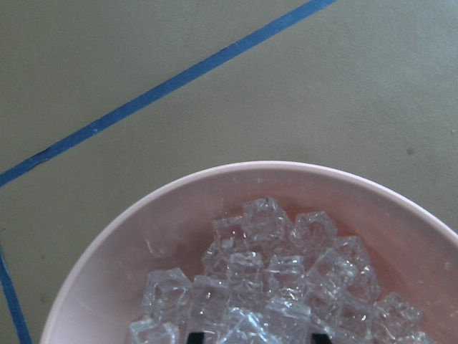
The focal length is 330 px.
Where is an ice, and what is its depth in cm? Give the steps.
Position in the image: (166, 297)
Edges: (144, 292), (189, 297)
Size in pixels = √((189 - 144)² + (297 - 292)²) = 45 px
Physical size ≈ 2.7 cm
Depth = focal length × physical size / size in pixels = 330 × 2.7 / 45 = 19.8 cm
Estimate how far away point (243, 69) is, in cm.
24.9
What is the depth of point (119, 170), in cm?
25.4
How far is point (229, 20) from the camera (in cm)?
25.5
